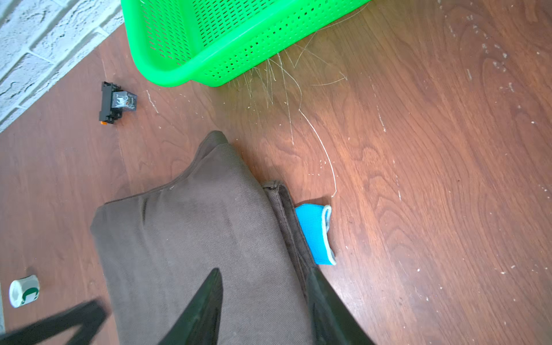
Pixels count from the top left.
The depth at the blue glove cuff located at (316, 233) is 23.2 centimeters.
Measured against the claw, the blue glove cuff located at (316, 233) lies right.
